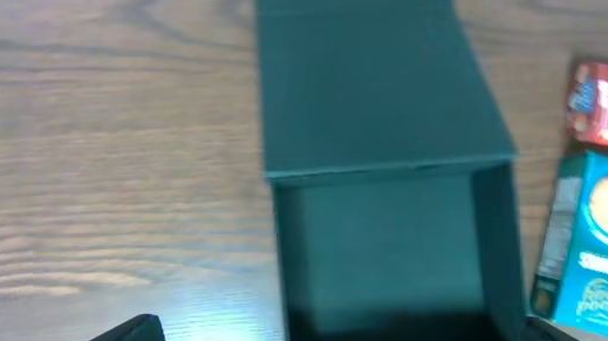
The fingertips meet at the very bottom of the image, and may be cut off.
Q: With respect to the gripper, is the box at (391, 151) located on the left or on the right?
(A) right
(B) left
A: A
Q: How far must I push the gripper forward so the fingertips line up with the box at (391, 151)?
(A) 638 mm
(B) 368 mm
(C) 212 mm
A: C
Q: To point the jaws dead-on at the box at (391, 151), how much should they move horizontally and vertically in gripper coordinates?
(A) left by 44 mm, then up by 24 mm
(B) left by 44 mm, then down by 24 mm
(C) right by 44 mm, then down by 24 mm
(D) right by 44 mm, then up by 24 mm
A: C
